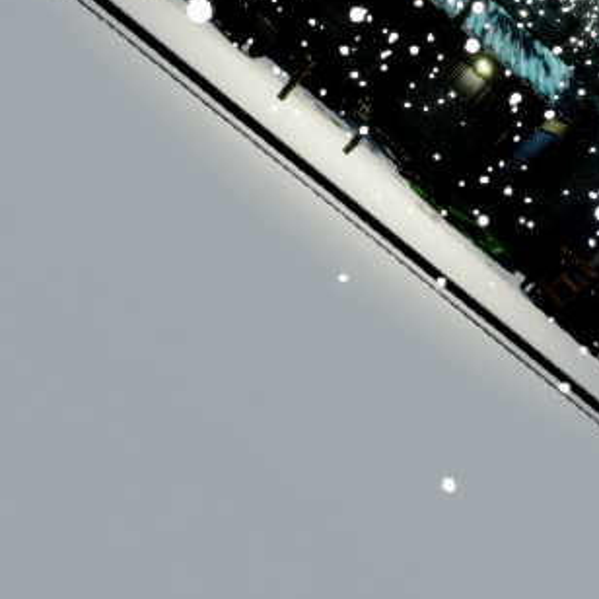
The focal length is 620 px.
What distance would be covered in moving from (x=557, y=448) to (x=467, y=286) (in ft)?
13.2

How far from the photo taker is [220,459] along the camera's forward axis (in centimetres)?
345

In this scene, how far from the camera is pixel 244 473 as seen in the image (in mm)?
3503

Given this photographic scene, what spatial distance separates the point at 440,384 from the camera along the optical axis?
7.01 m

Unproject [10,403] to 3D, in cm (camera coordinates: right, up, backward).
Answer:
(-122, -42, -275)

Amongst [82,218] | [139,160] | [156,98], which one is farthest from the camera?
[156,98]

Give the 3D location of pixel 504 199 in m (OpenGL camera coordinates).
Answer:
(9.08, 4.53, -26.95)

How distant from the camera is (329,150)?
13.3 metres

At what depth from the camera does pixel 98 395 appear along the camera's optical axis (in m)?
3.16

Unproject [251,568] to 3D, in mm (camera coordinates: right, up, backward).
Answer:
(-211, -1186, -3046)

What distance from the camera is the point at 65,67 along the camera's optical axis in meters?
6.43

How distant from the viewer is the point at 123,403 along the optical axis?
3245 millimetres

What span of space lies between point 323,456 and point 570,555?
3.02 meters

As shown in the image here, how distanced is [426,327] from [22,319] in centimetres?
613

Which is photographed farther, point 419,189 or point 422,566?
point 419,189

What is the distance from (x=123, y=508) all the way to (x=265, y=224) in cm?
461

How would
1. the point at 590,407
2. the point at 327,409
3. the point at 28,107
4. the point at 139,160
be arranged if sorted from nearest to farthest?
the point at 327,409, the point at 28,107, the point at 139,160, the point at 590,407

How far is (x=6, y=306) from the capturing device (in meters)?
3.17

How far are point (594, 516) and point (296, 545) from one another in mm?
5095

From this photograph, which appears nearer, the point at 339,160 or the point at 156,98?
the point at 156,98

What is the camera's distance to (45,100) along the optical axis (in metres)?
5.41

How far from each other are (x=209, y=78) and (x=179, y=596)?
8808mm

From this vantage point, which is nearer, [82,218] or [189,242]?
[82,218]
